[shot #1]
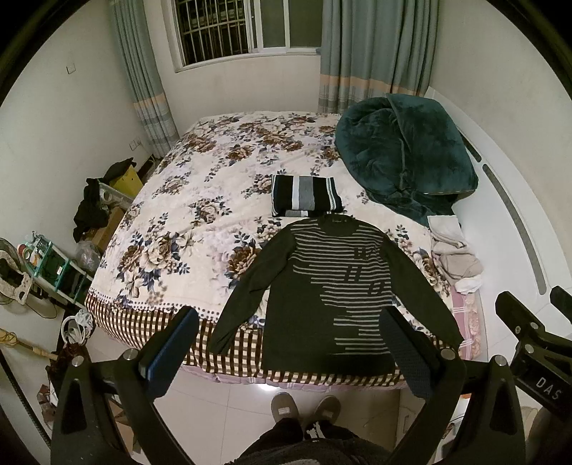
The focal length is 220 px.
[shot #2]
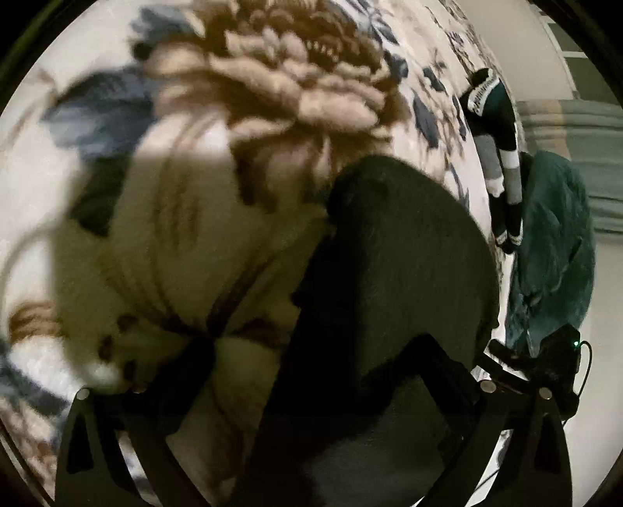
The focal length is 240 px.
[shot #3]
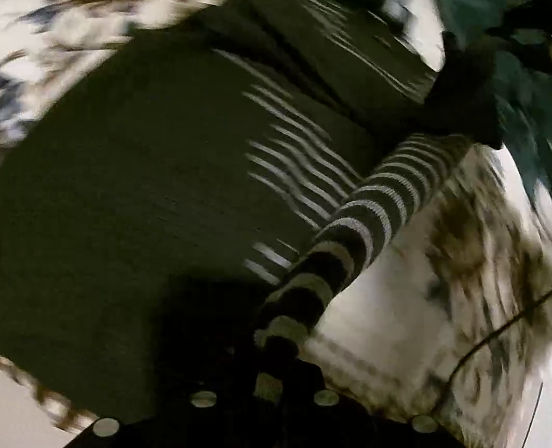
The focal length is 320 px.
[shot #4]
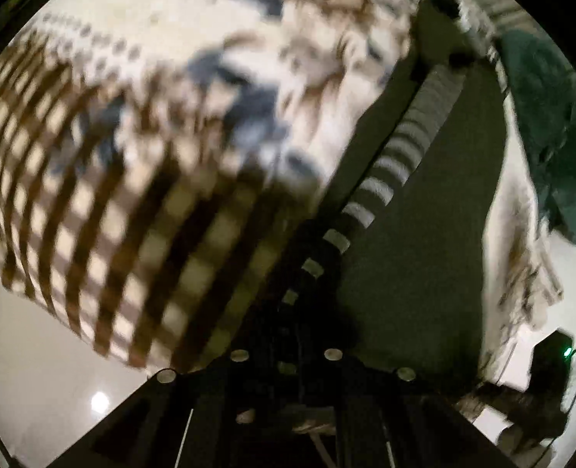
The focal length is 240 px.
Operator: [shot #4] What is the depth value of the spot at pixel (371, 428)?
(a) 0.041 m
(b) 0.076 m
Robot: (a) 0.041 m
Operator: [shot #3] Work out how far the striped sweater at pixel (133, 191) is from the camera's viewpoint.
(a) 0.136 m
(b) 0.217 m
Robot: (b) 0.217 m
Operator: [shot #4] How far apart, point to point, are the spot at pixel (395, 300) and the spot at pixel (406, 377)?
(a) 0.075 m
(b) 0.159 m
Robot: (a) 0.075 m
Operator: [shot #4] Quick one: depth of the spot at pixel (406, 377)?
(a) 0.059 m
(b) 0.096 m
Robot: (a) 0.059 m
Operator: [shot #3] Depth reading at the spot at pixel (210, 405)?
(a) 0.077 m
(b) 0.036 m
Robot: (a) 0.077 m
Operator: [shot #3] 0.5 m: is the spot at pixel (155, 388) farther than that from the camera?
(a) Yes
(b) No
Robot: (b) No
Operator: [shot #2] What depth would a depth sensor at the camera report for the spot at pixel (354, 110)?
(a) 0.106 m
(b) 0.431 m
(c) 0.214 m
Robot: (a) 0.106 m
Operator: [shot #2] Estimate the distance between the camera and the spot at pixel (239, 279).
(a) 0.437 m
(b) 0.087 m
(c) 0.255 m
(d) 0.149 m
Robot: (b) 0.087 m
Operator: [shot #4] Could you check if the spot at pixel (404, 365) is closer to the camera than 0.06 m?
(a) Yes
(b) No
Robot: (b) No
